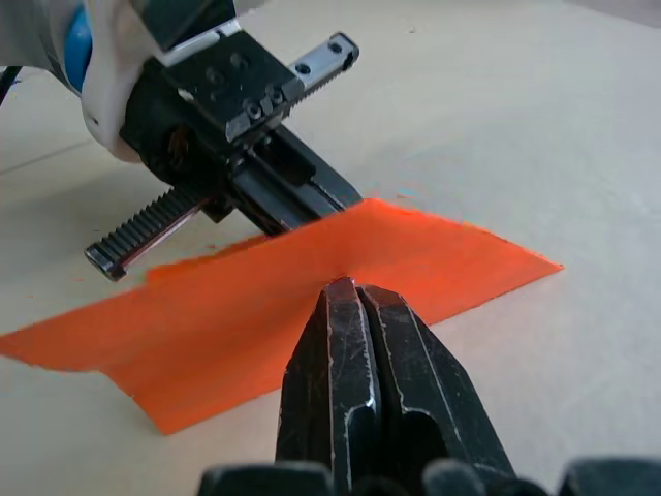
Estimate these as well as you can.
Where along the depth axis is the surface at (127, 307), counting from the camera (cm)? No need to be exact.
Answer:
9
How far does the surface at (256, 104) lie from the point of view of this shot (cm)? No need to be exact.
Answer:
12
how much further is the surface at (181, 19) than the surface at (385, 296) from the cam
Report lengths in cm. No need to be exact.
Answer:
2
